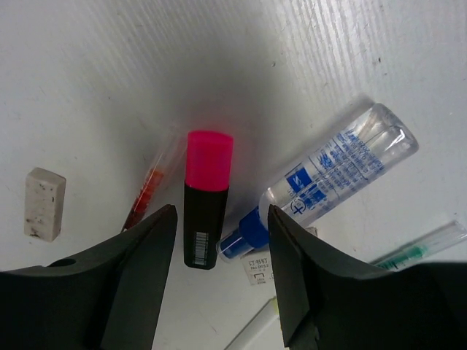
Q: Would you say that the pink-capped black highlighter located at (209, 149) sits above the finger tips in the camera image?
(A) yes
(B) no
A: (A)
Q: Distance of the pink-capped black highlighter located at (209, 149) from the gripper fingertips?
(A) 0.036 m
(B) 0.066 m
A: (A)
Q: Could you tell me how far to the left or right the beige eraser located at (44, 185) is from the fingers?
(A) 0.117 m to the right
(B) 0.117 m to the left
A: (B)
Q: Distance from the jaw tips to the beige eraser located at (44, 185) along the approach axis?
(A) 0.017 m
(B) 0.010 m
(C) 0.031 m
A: (C)
